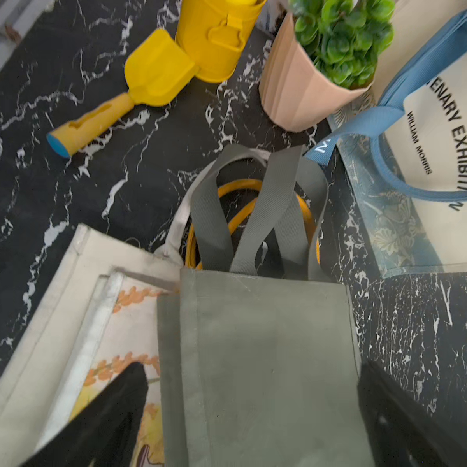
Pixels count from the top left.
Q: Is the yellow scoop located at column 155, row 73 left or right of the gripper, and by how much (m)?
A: left: 0.124 m
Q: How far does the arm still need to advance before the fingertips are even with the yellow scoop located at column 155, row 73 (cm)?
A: 31.2 cm
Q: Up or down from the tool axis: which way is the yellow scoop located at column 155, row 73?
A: up
